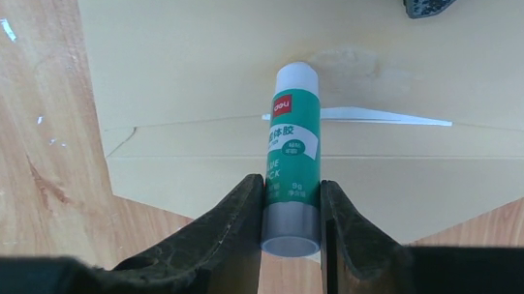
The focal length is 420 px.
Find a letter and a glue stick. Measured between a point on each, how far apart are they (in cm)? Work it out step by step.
Letter: at (376, 114), depth ≈ 19.4 cm
Glue stick: at (293, 161), depth ≈ 13.8 cm
Gap in the image plane ≈ 4.1 cm
Depth gap = 19.4 - 13.8 = 5.6 cm
Distance = √(gap in the image plane² + depth gap²) = √(4.1² + 5.6²) = 6.9 cm
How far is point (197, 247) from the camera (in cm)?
8.4
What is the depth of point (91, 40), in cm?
16.1
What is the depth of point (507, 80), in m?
0.196
